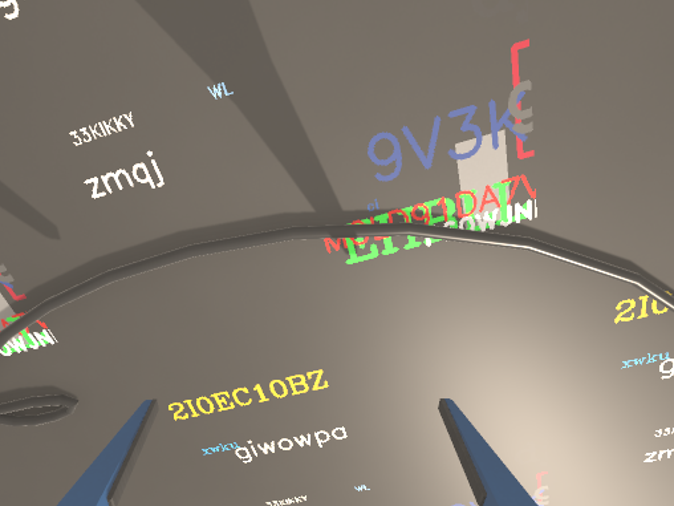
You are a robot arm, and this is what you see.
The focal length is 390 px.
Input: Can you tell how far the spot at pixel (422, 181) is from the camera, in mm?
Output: 122 mm.
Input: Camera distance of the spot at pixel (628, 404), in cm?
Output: 16.2 cm.
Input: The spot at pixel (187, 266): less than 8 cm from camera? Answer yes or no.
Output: No.
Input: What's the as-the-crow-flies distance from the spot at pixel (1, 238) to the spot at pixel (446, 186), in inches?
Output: 5.7 in.
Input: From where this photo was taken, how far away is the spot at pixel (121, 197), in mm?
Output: 119 mm.
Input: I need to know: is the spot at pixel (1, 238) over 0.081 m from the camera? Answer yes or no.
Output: Yes.
